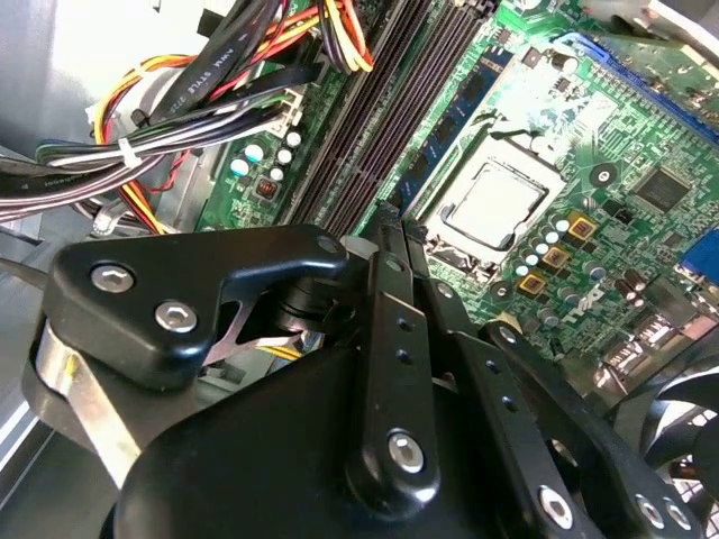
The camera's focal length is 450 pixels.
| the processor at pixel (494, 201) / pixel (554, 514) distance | 16.1cm. |
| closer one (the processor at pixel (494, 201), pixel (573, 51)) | Pixel (573, 51). |
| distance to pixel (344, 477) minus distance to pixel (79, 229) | -12.6cm. |
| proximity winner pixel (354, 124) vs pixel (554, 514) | Pixel (554, 514). |
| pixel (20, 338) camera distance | 14.0cm. |
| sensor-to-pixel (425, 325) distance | 9.8cm. |
